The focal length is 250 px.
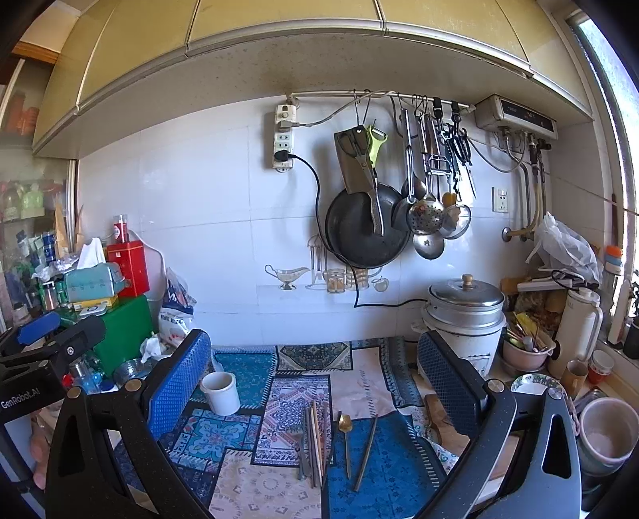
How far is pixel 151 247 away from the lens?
72.7 centimetres

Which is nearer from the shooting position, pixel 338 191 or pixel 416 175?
pixel 416 175

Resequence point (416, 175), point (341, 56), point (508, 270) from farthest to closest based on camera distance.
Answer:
point (508, 270), point (416, 175), point (341, 56)

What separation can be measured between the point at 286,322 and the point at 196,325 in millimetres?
324

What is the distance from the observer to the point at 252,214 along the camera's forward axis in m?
0.70

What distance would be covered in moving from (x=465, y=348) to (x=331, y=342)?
1.378 feet

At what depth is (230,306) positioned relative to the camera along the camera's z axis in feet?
2.48

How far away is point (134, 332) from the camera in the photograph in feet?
2.04

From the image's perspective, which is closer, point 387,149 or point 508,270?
point 387,149

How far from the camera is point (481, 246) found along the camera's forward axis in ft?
2.24

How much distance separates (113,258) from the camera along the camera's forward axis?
2.121 feet

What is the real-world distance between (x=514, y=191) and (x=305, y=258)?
78.7cm

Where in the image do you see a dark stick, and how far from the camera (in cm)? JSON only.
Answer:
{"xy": [366, 455], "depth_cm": 38.7}

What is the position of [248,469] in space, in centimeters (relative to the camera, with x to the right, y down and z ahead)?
(-12.8, 41.4, 35.5)

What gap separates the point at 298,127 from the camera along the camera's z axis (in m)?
0.63

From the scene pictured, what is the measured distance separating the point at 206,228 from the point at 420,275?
677mm

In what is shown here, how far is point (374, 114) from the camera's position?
0.61 meters

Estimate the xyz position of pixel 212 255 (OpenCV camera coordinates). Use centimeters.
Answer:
(-31.2, -2.7, 72.6)
